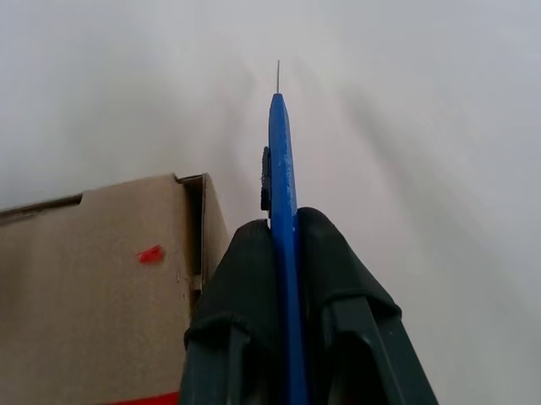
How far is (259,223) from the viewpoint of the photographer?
8.6cm

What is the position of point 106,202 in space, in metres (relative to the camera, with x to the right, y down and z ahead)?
(-0.050, 0.000, 0.106)

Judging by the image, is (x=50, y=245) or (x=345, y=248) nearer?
(x=345, y=248)

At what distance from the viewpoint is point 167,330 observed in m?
0.087

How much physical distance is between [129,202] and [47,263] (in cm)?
3.0

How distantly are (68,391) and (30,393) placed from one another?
0.010m

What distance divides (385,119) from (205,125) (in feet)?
0.313

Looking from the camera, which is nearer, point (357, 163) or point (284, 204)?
point (284, 204)

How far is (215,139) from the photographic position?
0.583 ft

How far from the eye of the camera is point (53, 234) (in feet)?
0.341

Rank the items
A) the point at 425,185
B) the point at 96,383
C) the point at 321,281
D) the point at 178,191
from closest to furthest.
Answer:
1. the point at 321,281
2. the point at 96,383
3. the point at 178,191
4. the point at 425,185

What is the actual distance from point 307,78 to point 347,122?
0.037 meters

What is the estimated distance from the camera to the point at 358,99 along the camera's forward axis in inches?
6.97

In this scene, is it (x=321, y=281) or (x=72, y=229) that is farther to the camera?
(x=72, y=229)

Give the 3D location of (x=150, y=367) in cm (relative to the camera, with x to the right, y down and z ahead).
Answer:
(-2.9, 4.2, 8.4)

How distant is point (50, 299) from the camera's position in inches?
3.77

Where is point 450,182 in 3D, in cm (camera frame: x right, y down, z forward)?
(8.6, -0.8, 15.2)

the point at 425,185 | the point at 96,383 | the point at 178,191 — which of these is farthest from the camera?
the point at 425,185

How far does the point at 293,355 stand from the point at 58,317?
0.071 meters

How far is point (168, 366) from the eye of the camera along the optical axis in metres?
0.083

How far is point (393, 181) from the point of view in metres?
0.157

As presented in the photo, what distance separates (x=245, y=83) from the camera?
0.629 ft
